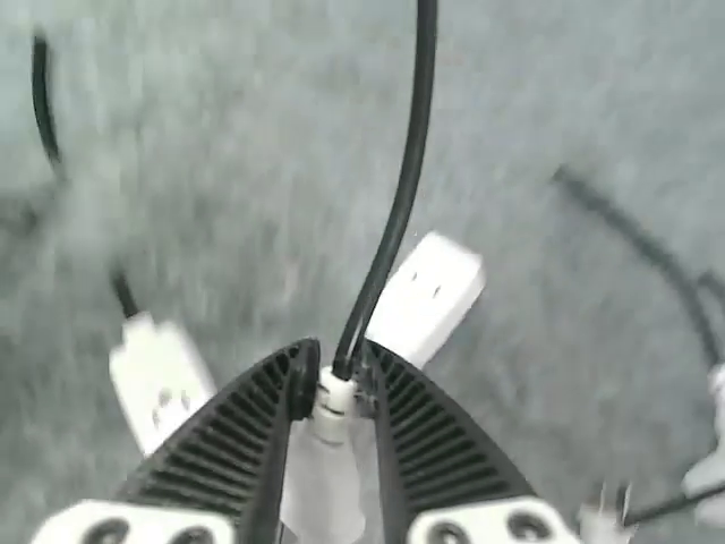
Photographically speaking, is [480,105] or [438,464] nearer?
[438,464]

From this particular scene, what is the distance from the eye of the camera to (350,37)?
24.3cm

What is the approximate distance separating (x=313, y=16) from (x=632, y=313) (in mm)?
209

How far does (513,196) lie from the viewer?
0.247 m

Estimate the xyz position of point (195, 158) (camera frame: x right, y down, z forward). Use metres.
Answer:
(-0.077, -0.050, 0.223)

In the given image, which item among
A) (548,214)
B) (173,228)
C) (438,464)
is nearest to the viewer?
(438,464)

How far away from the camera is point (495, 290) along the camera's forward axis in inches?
9.40

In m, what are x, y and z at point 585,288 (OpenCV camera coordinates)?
(0.102, 0.008, 0.247)

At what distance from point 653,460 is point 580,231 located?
0.369 ft

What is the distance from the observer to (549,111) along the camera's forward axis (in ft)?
0.841

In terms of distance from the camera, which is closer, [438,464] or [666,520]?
[438,464]

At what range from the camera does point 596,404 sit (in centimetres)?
24.0

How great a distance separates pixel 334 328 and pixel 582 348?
0.388 ft

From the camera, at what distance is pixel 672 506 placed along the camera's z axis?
0.223m

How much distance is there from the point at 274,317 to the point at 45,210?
0.338 ft

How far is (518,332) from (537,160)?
0.280ft

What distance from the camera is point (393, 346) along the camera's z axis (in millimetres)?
203

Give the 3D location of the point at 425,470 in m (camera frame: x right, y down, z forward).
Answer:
(0.009, 0.034, 0.087)

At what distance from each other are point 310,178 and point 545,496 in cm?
17.7

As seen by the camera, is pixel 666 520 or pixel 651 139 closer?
pixel 666 520

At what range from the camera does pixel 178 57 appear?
0.228 meters

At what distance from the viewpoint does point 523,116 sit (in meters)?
0.254

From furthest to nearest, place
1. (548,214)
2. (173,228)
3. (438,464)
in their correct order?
(548,214), (173,228), (438,464)
